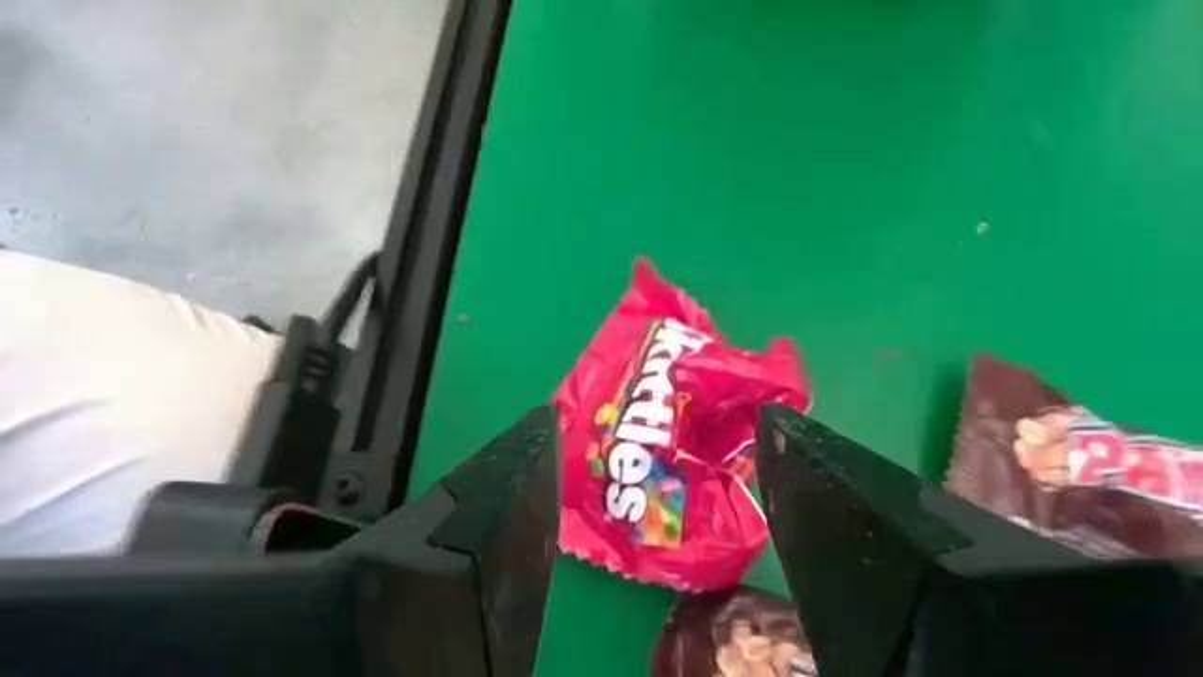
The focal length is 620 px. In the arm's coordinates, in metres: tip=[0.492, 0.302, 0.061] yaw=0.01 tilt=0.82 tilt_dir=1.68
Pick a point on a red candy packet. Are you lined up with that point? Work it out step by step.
Red candy packet: at (662, 448)
Going straight down, the gripper lands at: (659, 477)
Offset right in the picture: about 0.001 m
Offset up in the picture: about 0.006 m
Picture right, in the arm's axes = (cos(yaw), sin(yaw)) = (cos(0.01), sin(0.01)) = (1.000, 0.010)
Picture up, in the arm's axes = (-sin(yaw), cos(yaw)) = (-0.010, 1.000)
Move = offset right * picture right + offset up * picture up = 0.001 * (1.000, 0.010) + 0.006 * (-0.010, 1.000) = (0.001, 0.006) m
Goal = tip + move = (0.492, 0.302) + (0.001, 0.006) = (0.493, 0.308) m
Distance to move = sqrt(0.001^2 + 0.006^2) = 0.006 m
Lined up (within 0.02 m)? 0.006 < 0.02, so yes
